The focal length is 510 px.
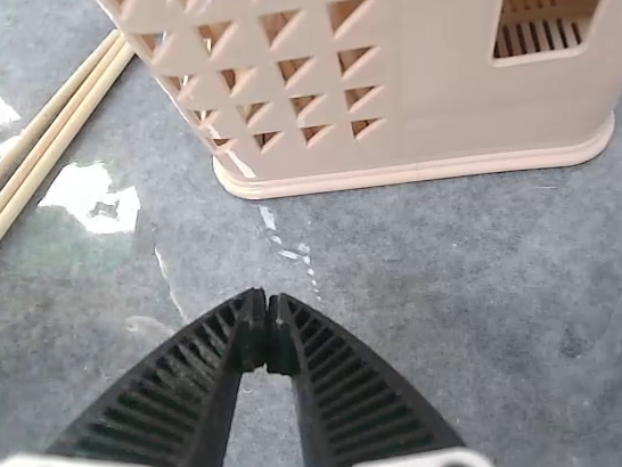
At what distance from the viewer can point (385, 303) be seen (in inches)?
6.80

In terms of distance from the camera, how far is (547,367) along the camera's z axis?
156mm

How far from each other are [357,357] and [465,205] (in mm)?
97

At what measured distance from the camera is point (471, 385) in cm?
15.8

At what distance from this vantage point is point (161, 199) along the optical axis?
0.676 ft

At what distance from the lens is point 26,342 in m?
0.192

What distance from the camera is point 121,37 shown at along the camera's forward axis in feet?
0.806

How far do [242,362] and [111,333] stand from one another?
0.090 meters

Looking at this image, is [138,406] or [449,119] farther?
[449,119]

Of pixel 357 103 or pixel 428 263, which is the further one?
pixel 428 263

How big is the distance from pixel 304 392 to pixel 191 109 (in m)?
0.091

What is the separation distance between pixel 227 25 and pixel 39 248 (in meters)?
0.137

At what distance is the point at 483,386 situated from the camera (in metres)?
0.157

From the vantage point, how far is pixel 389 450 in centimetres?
8.1

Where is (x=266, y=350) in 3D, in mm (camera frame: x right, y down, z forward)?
(-11, 28, 124)

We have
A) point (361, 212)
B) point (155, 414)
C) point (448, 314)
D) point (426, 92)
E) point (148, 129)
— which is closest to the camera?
point (155, 414)

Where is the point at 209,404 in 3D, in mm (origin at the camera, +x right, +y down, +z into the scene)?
(-18, 29, 89)

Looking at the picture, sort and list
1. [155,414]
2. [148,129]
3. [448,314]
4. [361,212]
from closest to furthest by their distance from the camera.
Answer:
[155,414]
[448,314]
[361,212]
[148,129]

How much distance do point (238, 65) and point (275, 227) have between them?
0.074 m

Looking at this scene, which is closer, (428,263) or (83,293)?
(428,263)

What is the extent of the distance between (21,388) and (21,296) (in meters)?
0.036

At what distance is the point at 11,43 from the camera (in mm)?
262

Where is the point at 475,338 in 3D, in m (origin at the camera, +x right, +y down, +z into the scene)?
(0.052, 0.033, 0.163)
